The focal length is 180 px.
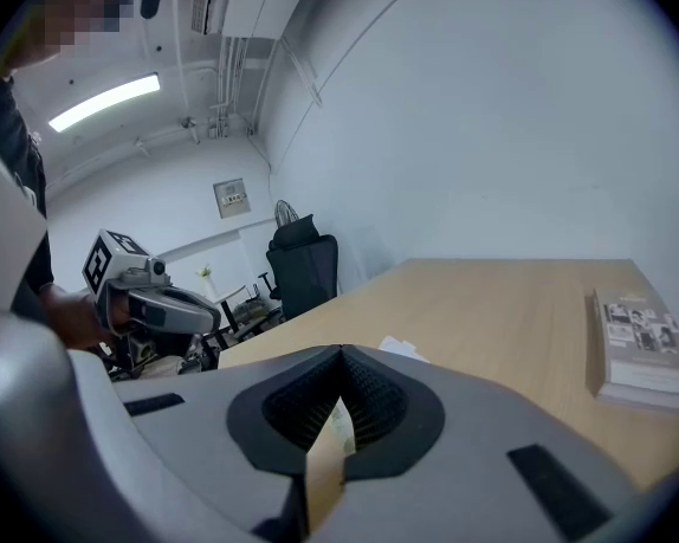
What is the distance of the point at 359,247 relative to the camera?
1403mm

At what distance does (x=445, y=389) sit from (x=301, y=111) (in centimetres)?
204.3

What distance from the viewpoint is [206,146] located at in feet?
6.663

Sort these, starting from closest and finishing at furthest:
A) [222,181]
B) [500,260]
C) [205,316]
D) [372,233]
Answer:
[205,316]
[500,260]
[372,233]
[222,181]

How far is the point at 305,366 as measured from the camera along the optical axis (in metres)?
0.085

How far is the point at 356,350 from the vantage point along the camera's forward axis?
101 mm

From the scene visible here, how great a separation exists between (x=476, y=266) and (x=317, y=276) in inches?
32.27

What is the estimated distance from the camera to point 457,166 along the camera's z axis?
585 mm

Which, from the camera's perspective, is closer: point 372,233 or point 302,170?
point 372,233

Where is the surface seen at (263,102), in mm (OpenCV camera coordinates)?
(-1087, -2331, 1746)

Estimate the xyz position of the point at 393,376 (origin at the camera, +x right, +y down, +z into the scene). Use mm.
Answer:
(24, 48, 73)

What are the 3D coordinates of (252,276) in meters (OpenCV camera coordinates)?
(-1.392, 0.088, 2.697)

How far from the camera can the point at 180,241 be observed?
2.066 meters

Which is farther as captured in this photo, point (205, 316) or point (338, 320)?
point (338, 320)

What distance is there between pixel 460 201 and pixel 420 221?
24.1cm

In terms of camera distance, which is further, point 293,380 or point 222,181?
point 222,181

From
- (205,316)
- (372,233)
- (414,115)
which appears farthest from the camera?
(372,233)

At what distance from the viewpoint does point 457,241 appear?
2.376ft

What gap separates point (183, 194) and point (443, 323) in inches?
128.38

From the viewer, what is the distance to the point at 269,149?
2295 millimetres

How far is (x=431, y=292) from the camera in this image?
0.545m

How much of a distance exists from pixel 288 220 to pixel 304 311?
84.1 cm

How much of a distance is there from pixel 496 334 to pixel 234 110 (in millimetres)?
3365
